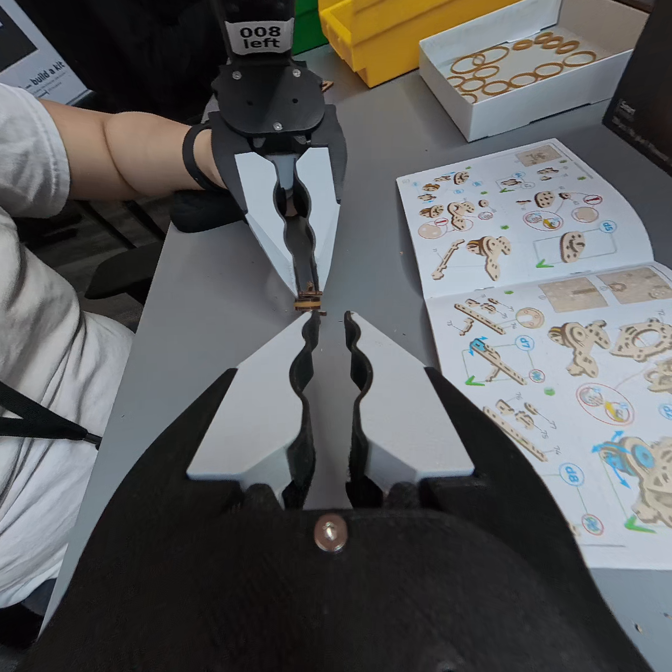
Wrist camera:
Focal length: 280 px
Point column 58, row 312 and point column 497, row 188 differ in depth, and the closer of them is point column 497, row 188.
From the viewpoint of this photo, point column 559, row 476 is 13.9cm away.
Point column 409, row 469 lies at roughly 6.4cm from the camera.
In camera coordinates, point column 485, row 168 has a depth of 25.5cm.
